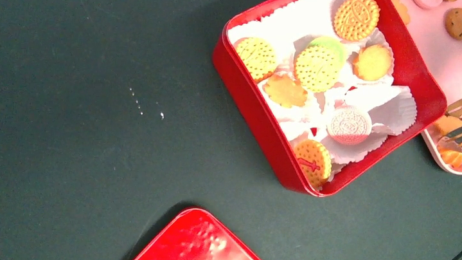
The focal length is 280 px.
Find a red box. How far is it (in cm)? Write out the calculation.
Position in the image: (412, 76)
Edge pixels: (248, 125), (409, 34)
Size in pixels = √((409 - 248)² + (125 - 34)²) = 185 px
Physical size ≈ 19.2 cm
Distance = focal length × physical size / size in pixels = 280 × 19.2 / 185 = 29.1 cm
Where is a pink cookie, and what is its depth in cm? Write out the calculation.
Position in the image: (350, 125)
Edge pixels: (331, 118), (369, 135)
Size in pixels = √((369 - 331)² + (135 - 118)²) = 42 px
Physical size ≈ 4.4 cm
Distance = focal length × physical size / size in pixels = 280 × 4.4 / 42 = 29.3 cm
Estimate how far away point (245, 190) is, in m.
0.29
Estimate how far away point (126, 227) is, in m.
0.26
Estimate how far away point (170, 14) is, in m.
0.30
